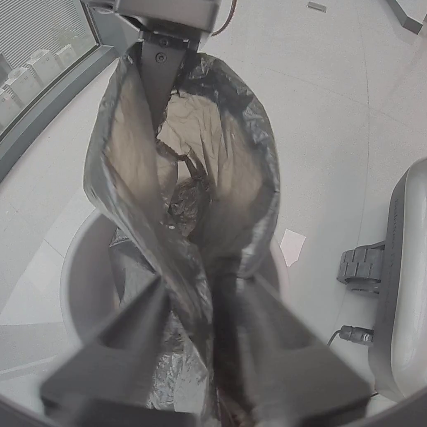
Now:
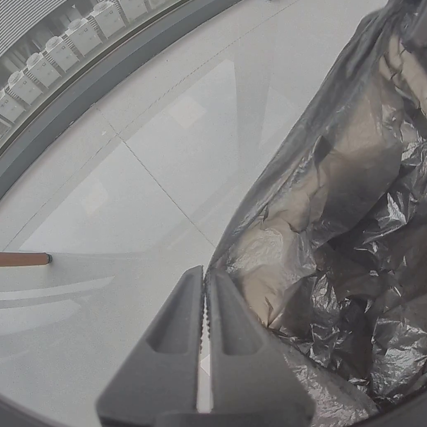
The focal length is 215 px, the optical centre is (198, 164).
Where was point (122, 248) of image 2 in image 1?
[36, 305]
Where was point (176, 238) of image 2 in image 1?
hidden
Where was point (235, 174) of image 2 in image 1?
hidden
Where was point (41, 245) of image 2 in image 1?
out of view
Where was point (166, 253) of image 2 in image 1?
hidden
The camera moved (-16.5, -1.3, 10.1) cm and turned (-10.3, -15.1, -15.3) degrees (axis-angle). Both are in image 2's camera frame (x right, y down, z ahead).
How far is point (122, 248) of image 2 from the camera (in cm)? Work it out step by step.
Match in image 1: (36, 305)
Lens distortion: too large to triangulate
Depth by eye ≈ 38.1 cm
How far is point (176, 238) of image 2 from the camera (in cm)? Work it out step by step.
Match in image 1: hidden, so can't triangulate
Depth by eye ≈ 37.4 cm
